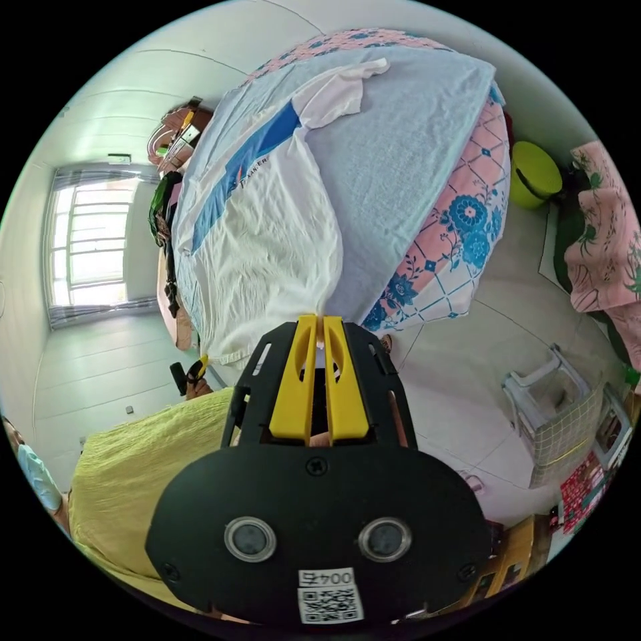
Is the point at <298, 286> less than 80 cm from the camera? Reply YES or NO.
YES

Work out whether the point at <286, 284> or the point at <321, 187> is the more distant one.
The point at <286, 284>

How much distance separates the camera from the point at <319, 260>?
32.0 cm

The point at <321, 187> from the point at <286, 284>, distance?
19.4 cm

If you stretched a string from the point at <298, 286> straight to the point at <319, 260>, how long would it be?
6.8 cm

